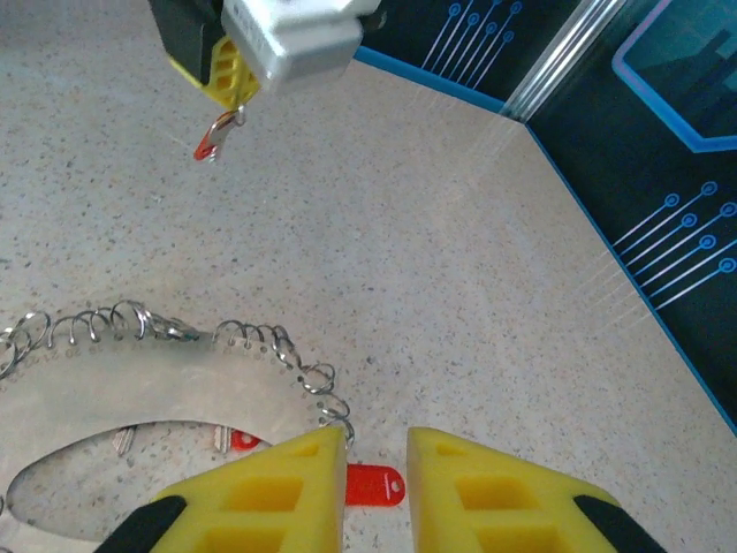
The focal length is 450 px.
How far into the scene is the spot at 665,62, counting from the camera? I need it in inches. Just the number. 24.4
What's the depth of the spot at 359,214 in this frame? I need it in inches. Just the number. 15.9
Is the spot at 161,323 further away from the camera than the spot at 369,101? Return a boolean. false
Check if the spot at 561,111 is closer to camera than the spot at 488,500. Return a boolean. false
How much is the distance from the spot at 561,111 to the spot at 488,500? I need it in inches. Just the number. 32.3
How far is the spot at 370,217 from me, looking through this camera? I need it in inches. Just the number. 16.1
